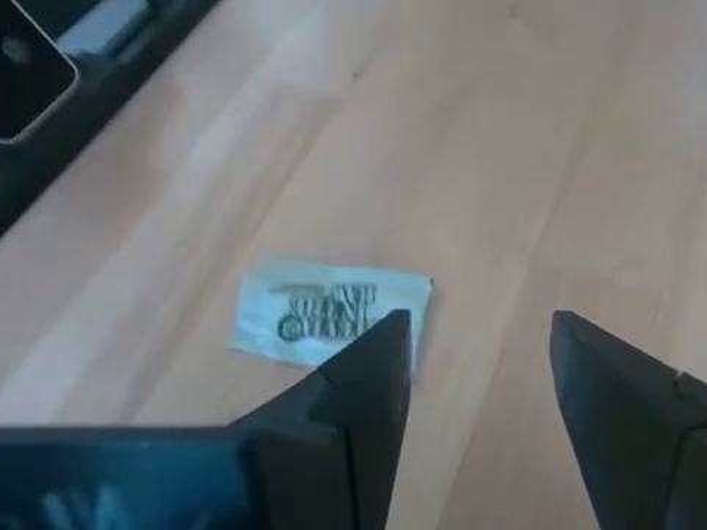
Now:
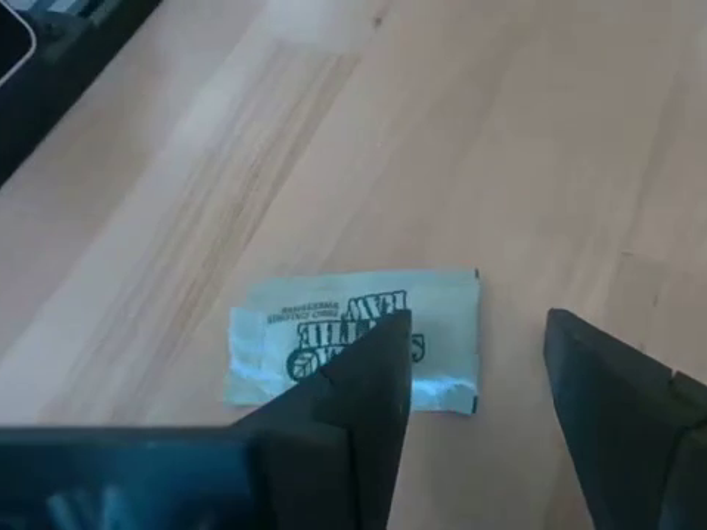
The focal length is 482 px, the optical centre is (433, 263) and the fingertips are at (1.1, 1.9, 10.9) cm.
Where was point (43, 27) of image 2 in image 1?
[82, 65]
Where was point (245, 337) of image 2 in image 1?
[250, 300]
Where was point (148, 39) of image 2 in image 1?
[167, 76]
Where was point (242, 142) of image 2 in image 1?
[246, 163]
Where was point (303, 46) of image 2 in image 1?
[296, 91]
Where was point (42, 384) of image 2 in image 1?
[62, 379]
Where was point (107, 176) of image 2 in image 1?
[131, 189]
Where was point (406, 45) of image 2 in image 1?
[379, 94]
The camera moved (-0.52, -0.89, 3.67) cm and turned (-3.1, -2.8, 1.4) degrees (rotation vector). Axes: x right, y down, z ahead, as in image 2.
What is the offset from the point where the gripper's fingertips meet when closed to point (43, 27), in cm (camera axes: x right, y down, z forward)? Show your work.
Match in image 1: (82, 65)
Lens distortion: small
With the camera's turn undone = (82, 65) rotated by (3.1, 2.8, -1.4) degrees = (104, 50)
Shift in x = 104 - 43 = 61 px
Pixels from centre = 104 - 433 = -329 px
Depth = (focal length * move right - pixels from centre * move ahead) / shift = (482 * (-0.52) - (-329) * 3.67) / 61 = (-250.64 - (-1207.43)) / 61 = 956.79 / 61 = 15.7 cm
Right of the camera ~ -12.9 cm
Down from the camera ~ -7.8 cm
From the fingertips = (right, down, depth) - fingertips = (-12.9, -7.8, 15.7) - (1.1, 1.9, 10.9) = (-14.0, -9.7, 4.8) cm
Is that point where the fingertips would close? no
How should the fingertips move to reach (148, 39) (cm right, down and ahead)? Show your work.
Match in image 1: (167, 76)
Lens distortion: small
With the camera's turn undone = (167, 76) rotated by (3.1, 2.8, -1.4) degrees = (187, 57)
Shift in x = 187 - 148 = 39 px
Pixels from centre = 187 - 433 = -246 px
Depth = (focal length * move right - pixels from centre * move ahead) / shift = (482 * (-0.52) - (-246) * 3.67) / 39 = (-250.64 - (-902.82)) / 39 = 652.18 / 39 = 16.7 cm
Right of the camera ~ -10.0 cm
Down from the camera ~ -7.9 cm
From the fingertips = (right, down, depth) - fingertips = (-10.0, -7.9, 16.7) - (1.1, 1.9, 10.9) = (-11.1, -9.8, 5.8) cm
Is that point where the fingertips would close? no
